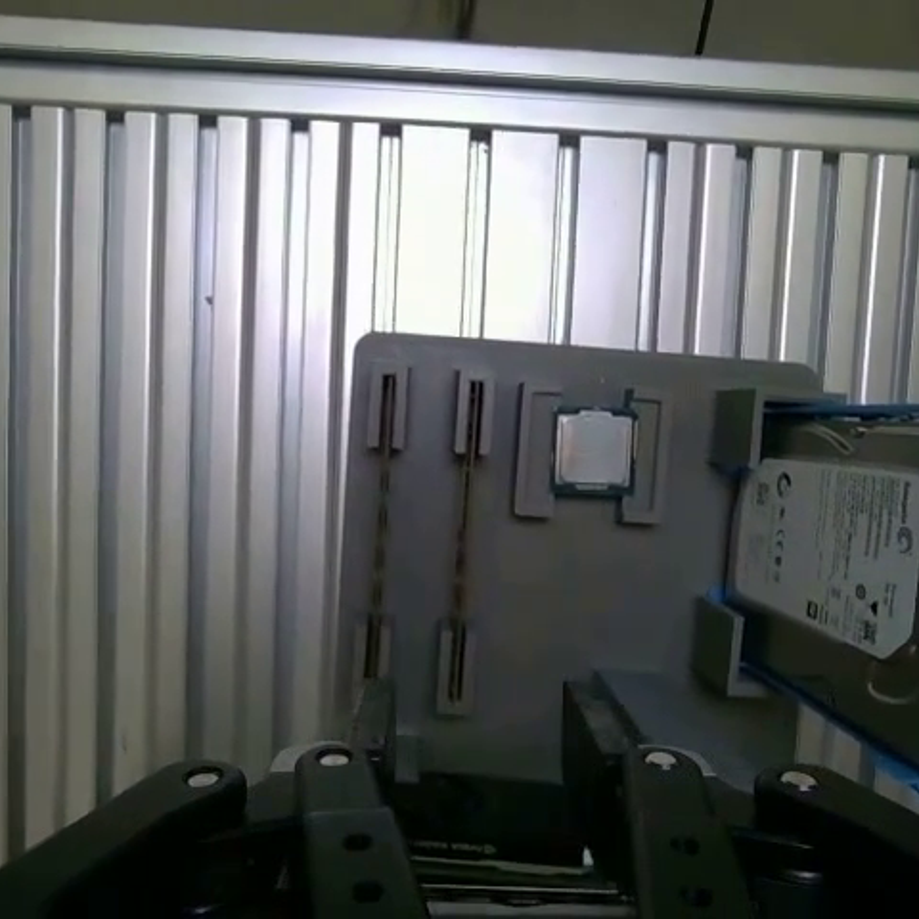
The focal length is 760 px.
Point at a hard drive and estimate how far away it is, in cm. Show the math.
Pixel: (881, 573)
Opposite edges: (882, 414), (882, 747)
Size in the image = 747 - 414 = 333 px
Physical size ≈ 10.3 cm
Distance from the camera = focal length × physical size / size in the image = 760 × 10.3 / 333 = 23.5 cm
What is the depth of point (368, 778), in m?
0.104
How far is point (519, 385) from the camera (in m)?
0.326
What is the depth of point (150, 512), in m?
0.334
